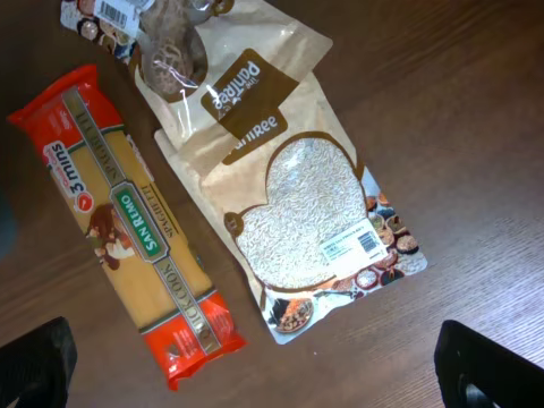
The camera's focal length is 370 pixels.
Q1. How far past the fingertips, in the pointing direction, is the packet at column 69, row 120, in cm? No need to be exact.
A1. Roughly 27 cm.

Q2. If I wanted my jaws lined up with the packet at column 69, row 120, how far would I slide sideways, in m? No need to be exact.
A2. Left by 0.18 m.

